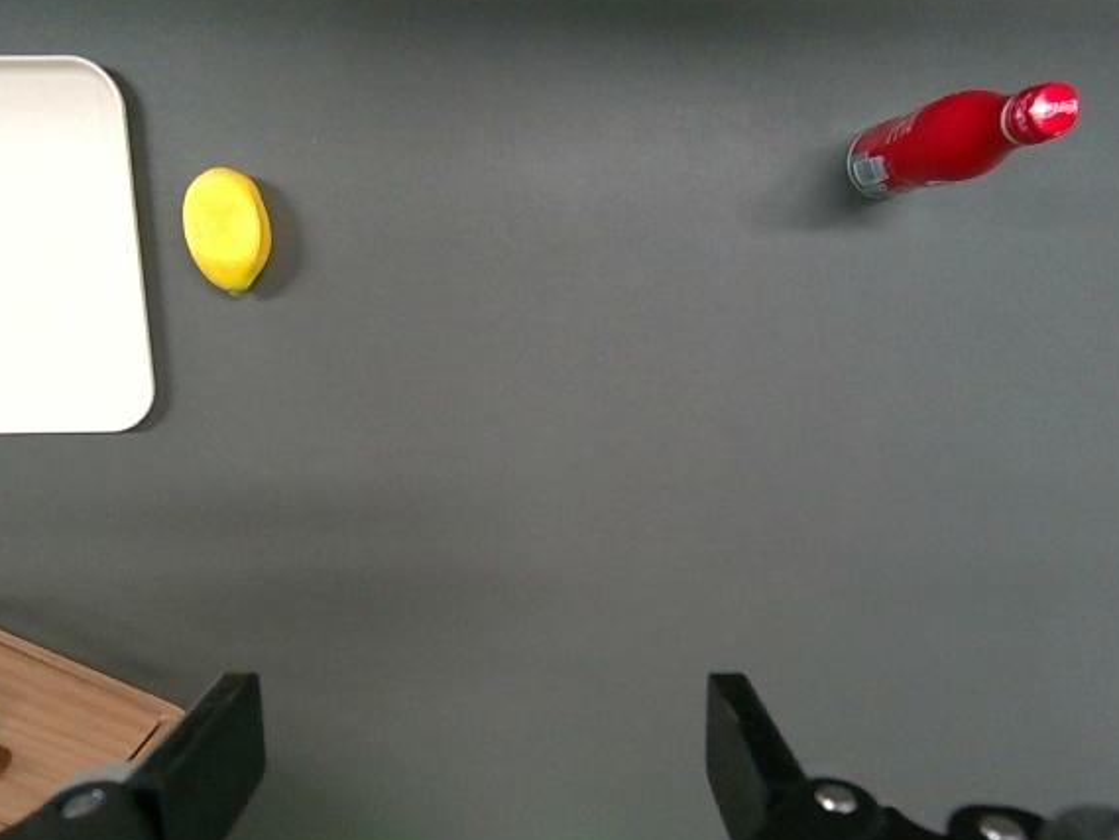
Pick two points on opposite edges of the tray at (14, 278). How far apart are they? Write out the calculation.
Actual span ≈ 27.4 cm
Edges: (19, 58), (19, 431)
Apparent span = 431 − 58 = 373 px
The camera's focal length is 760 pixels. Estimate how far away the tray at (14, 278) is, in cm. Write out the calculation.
Distance from the camera = focal length × actual span ÷ apparent span = 760 × 27.4 ÷ 373 = 55.8 cm
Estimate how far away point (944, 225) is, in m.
0.579
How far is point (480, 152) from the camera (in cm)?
55.9
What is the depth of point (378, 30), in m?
0.541
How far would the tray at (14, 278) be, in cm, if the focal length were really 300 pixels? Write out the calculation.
Distance from the camera = focal length × actual span ÷ apparent span = 300 × 27.4 ÷ 373 = 22.0 cm
